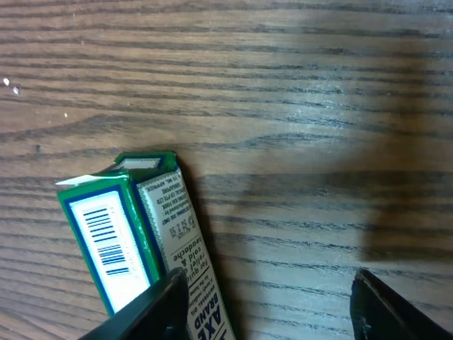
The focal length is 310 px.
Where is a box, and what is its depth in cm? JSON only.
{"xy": [127, 203], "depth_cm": 9.3}
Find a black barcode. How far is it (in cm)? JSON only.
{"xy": [99, 222], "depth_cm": 9.7}
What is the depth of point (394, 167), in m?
0.094
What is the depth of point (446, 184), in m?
0.091
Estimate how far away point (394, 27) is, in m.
0.084
